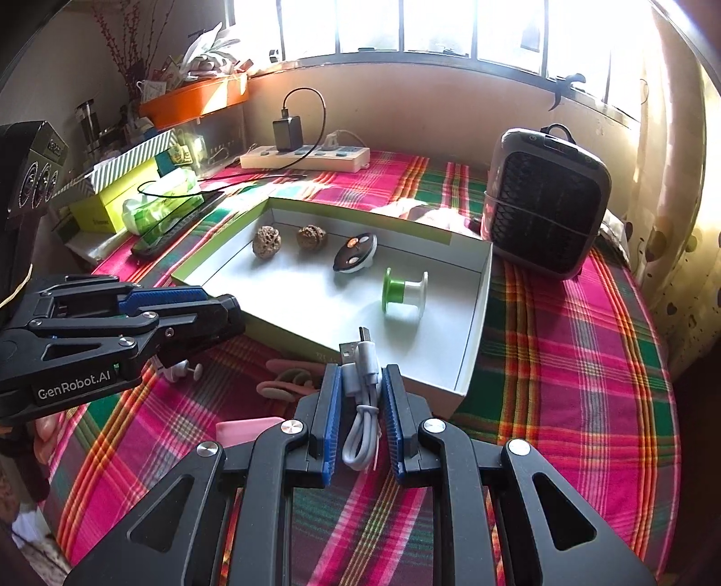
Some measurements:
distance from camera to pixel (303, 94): 0.50 m
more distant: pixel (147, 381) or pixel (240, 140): pixel (240, 140)
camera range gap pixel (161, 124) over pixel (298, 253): 0.15 m
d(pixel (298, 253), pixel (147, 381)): 0.18 m
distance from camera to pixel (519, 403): 0.15 m
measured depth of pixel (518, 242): 0.23 m
